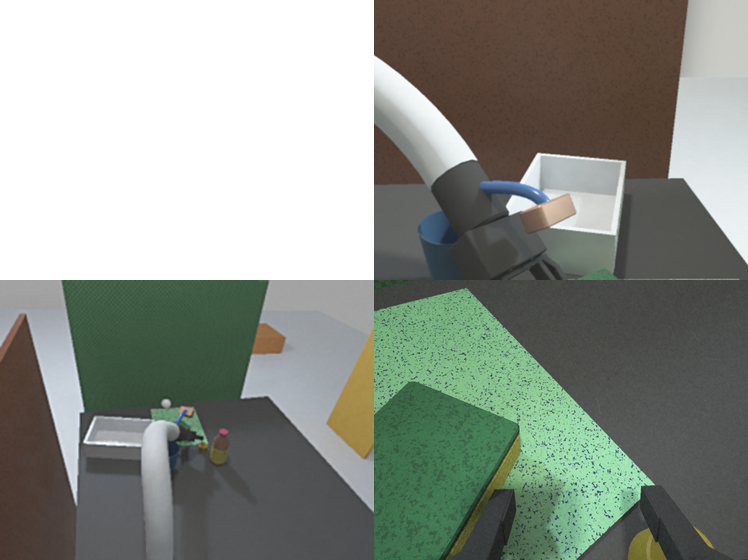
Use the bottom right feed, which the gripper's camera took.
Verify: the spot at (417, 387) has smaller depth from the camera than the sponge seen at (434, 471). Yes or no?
No.
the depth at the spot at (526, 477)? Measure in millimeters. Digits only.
157
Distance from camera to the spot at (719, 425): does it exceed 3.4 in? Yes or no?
Yes.
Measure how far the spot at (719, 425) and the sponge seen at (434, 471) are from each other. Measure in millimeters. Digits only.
214
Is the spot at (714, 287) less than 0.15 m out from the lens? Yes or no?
No.
